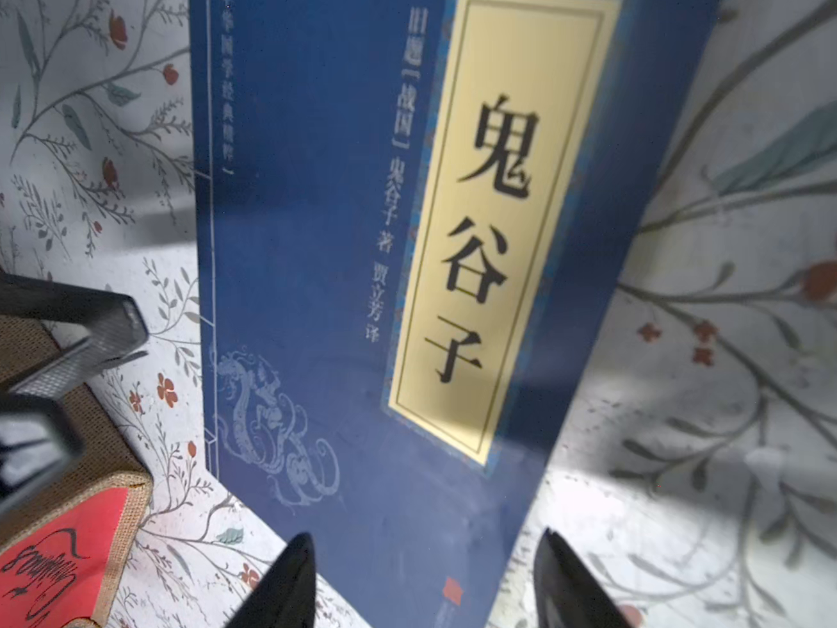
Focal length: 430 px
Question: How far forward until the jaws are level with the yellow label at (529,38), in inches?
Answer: About 1.4 in.

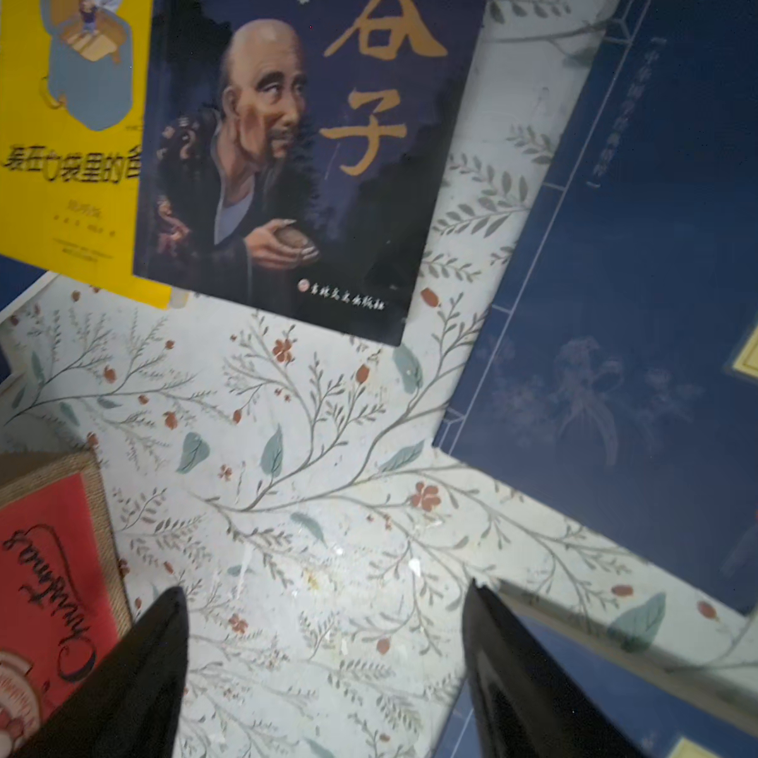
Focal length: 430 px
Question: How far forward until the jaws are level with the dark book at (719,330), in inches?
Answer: About 3.5 in.

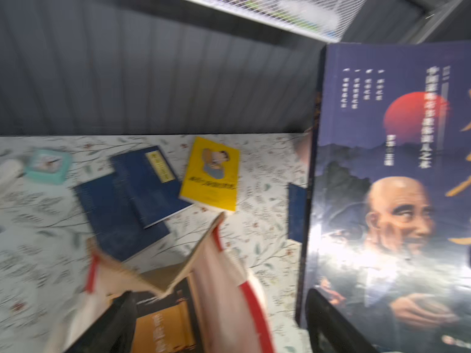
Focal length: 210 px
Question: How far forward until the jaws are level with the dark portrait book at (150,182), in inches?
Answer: About 14.7 in.

